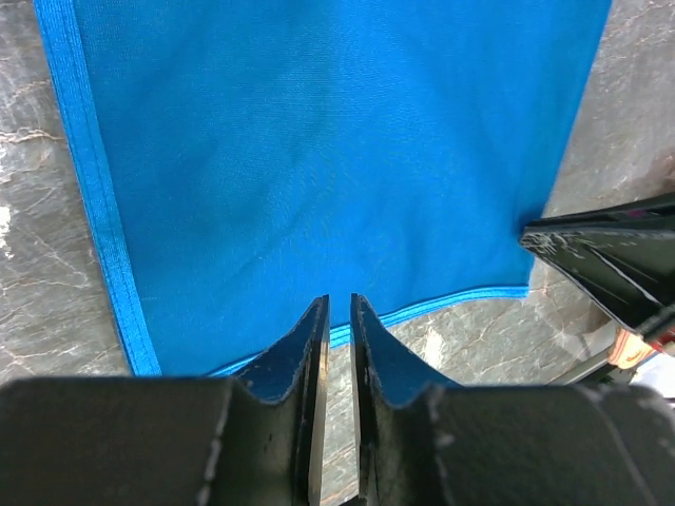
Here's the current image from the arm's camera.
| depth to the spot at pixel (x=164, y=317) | 17.1cm. |
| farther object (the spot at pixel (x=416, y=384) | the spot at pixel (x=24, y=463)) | The spot at pixel (x=416, y=384). |
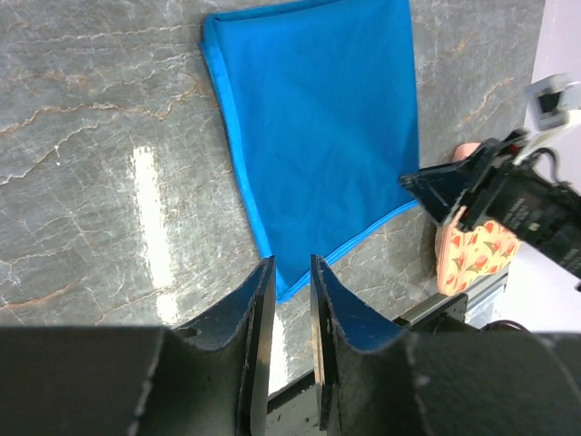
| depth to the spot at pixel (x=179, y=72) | 24.6cm. |
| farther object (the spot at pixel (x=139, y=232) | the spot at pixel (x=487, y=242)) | The spot at pixel (x=487, y=242). |
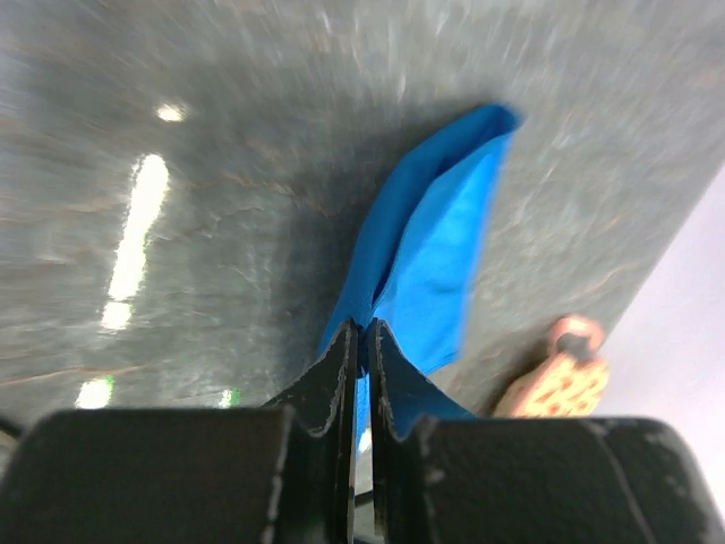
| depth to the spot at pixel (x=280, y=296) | 26.9cm. |
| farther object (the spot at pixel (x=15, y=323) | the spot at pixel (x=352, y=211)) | The spot at pixel (x=352, y=211). |
